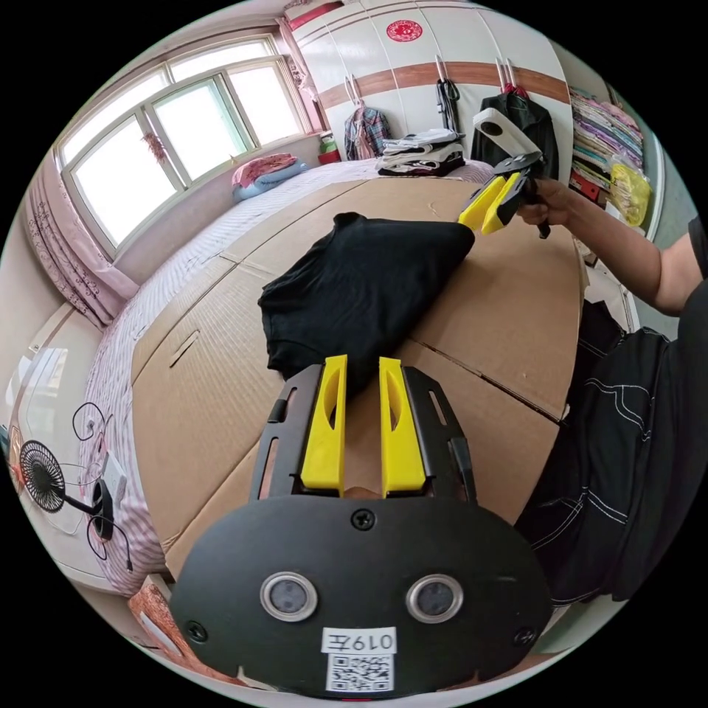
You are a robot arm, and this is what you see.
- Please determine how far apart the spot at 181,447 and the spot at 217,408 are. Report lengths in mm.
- 101 millimetres
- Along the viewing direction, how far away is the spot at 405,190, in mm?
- 511 millimetres
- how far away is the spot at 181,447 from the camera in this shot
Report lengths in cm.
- 24.1 centimetres
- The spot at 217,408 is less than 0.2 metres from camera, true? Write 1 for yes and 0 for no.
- 0
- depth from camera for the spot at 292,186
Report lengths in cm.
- 117.2 centimetres
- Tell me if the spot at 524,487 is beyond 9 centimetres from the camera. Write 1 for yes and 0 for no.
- 1
